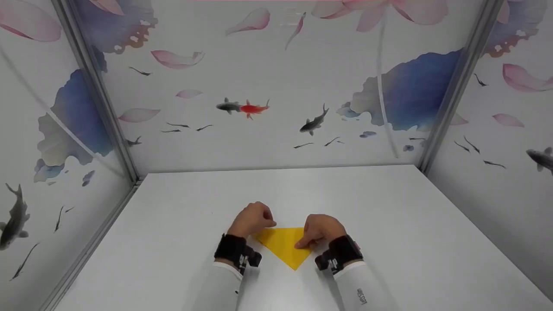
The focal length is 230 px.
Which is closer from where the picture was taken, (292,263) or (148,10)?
(292,263)

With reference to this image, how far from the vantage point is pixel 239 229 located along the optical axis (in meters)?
0.538

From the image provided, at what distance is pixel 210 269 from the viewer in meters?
0.567

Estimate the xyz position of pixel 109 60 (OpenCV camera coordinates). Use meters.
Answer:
(-0.513, -0.297, 0.724)

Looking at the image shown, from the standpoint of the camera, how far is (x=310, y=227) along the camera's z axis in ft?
1.971

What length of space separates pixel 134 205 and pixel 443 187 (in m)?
1.121

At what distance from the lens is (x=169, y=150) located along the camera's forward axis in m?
0.906

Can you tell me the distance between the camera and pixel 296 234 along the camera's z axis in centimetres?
66.4

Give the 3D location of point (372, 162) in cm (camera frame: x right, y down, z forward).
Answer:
(42.7, 3.2, 97.6)

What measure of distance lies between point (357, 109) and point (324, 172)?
280 millimetres

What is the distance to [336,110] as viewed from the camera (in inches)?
33.82

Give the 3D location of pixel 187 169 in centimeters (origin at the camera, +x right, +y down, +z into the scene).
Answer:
(-35.2, 6.0, 95.7)

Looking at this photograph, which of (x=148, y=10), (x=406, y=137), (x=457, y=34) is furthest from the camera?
(x=406, y=137)

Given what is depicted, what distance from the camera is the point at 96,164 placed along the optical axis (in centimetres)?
75.3

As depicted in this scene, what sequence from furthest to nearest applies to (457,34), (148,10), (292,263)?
(457,34) → (148,10) → (292,263)

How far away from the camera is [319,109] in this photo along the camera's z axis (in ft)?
2.799

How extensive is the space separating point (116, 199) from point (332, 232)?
0.797 metres

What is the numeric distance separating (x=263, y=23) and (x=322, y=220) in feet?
1.921

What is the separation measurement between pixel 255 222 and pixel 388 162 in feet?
2.249

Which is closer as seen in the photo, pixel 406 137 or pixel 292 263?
pixel 292 263

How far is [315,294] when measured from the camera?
0.532 metres

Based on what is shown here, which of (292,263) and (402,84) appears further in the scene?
(402,84)

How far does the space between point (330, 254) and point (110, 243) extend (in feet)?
1.962
